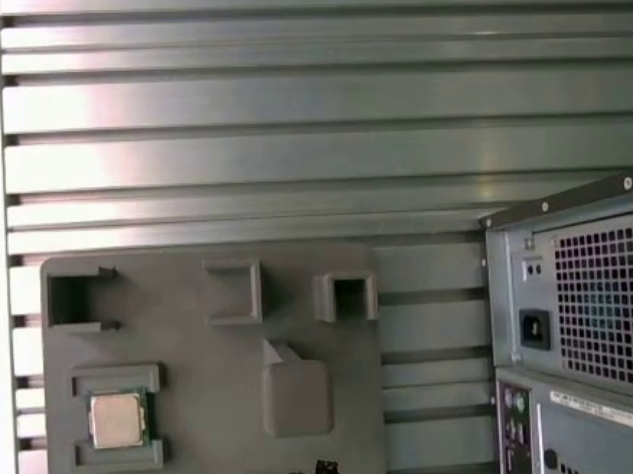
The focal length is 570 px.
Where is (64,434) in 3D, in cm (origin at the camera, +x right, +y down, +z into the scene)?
(-16.0, 12.5, 34.4)

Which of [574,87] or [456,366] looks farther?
[574,87]

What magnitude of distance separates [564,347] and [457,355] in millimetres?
82

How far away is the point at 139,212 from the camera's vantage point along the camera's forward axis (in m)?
0.374

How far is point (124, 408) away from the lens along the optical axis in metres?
0.340

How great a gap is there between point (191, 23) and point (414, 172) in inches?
7.17

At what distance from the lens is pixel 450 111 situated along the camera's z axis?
409 millimetres

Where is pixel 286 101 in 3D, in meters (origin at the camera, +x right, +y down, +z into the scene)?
(-0.021, -0.091, 0.394)

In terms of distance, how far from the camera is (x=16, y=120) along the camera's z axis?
14.53 inches

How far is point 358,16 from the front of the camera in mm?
407

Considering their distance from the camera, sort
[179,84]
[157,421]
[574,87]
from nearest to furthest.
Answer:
1. [157,421]
2. [179,84]
3. [574,87]

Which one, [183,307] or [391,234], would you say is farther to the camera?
[391,234]

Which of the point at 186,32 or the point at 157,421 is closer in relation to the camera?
the point at 157,421

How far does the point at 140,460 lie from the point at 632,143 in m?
0.400

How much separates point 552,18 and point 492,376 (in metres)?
0.257

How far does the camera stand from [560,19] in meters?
0.426

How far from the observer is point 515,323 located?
1.257 ft

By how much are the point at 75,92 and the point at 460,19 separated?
26.9 cm

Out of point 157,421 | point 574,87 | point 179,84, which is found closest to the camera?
point 157,421

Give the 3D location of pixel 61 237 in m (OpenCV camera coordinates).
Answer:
(-0.168, 0.000, 0.365)

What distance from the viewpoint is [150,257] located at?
36.6 cm

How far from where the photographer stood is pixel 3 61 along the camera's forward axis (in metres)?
0.372

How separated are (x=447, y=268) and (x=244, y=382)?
158mm
